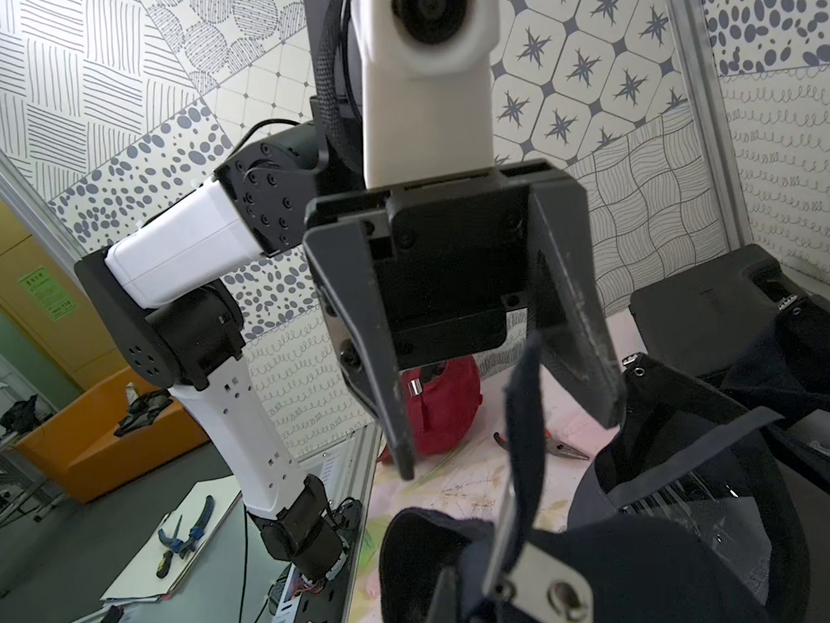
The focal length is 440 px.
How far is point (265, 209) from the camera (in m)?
0.274
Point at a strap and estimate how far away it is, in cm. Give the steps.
Position in the image: (725, 434)
Edge pixels: (611, 502), (771, 409)
Span in pixels = √((771 − 611)² + (502 − 409)²) = 185 px
True span ≈ 12.9 cm
Distance = focal length × true span / span in pixels = 440 × 12.9 / 185 = 30.7 cm
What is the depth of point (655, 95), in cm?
69.0
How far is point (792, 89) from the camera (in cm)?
52.8
